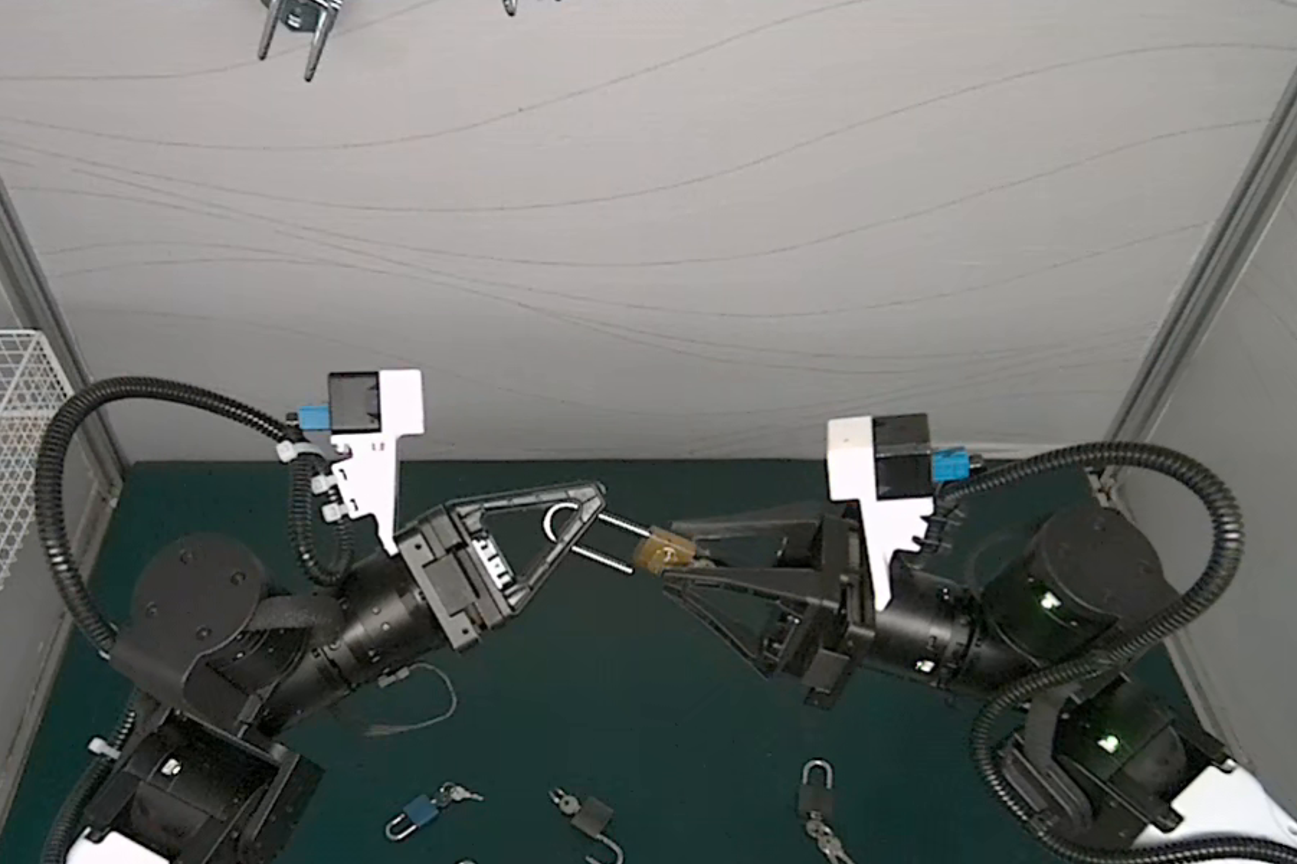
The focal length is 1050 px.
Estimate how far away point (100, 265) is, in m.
1.05
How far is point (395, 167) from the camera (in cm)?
97.5
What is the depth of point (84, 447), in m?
1.21
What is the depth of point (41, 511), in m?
0.42
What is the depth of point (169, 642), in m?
0.44
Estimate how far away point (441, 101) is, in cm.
92.5
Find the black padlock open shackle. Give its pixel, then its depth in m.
(593, 815), 0.951 m
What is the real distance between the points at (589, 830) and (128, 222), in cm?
72.6
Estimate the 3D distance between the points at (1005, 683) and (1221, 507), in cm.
15.9
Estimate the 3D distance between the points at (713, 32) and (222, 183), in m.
0.47
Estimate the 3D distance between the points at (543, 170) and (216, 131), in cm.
29.6
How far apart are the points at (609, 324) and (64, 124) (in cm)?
54.6
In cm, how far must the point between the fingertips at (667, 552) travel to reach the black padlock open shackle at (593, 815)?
46.1
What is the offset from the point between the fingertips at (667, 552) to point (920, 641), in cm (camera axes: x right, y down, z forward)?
12.5, 4.5, -2.6
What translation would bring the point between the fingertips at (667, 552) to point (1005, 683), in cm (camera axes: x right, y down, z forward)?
16.8, 6.6, -2.4
